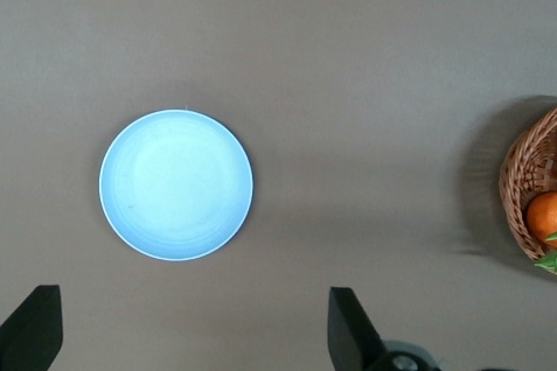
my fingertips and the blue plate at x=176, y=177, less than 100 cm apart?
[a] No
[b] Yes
b
